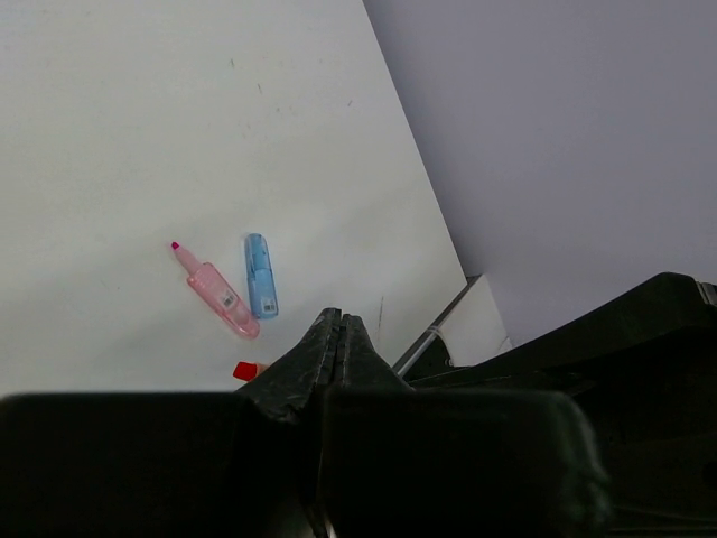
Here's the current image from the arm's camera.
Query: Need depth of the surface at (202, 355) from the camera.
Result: 38.6 cm
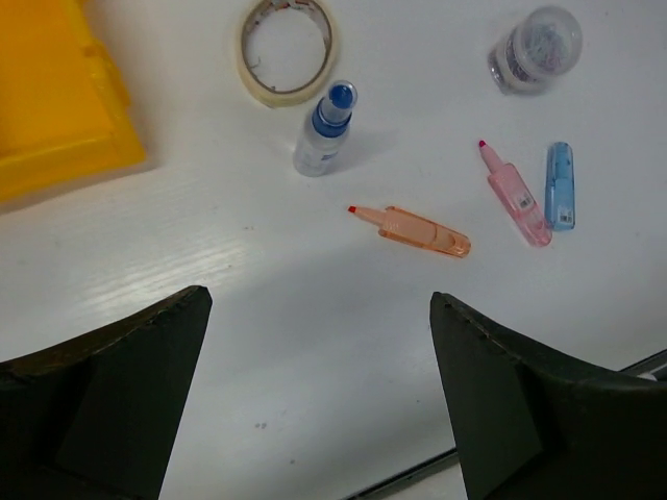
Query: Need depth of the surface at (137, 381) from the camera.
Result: 9.9 cm
